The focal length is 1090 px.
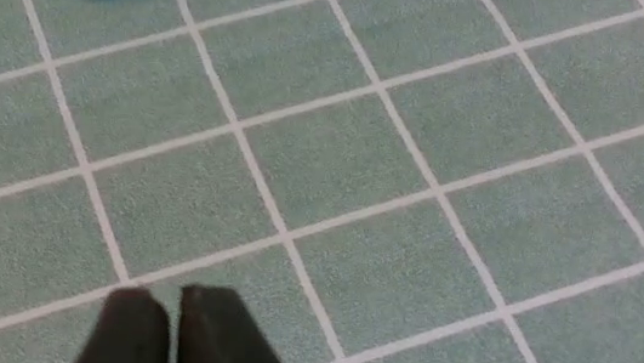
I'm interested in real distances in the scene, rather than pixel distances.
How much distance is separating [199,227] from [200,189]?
12 millimetres

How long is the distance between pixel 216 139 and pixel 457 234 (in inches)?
2.88

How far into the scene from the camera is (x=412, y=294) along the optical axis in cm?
30.8

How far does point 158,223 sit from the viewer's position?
306 mm

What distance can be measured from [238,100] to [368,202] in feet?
0.162

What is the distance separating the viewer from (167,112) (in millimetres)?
324

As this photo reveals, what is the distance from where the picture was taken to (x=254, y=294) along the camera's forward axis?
30.0cm

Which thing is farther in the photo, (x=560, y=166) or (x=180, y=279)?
(x=560, y=166)

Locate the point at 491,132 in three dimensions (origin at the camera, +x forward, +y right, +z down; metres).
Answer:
(0.338, 0.050, -0.015)

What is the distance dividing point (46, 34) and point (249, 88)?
65mm

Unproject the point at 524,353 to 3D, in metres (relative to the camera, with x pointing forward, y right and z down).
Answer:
(0.305, 0.052, 0.045)

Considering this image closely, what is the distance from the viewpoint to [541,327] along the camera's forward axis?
30.9 centimetres

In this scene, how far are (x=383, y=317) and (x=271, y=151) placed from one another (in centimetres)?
5.8

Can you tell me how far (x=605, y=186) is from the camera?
33.5 cm

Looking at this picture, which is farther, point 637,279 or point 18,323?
point 637,279

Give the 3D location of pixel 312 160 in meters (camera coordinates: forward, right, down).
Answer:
(0.324, -0.003, -0.006)

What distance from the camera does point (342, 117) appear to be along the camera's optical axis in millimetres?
332

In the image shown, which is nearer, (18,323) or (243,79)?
(18,323)

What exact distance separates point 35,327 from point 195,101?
0.277 ft

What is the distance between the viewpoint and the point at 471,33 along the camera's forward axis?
0.356m

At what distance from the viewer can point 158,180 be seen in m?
0.312
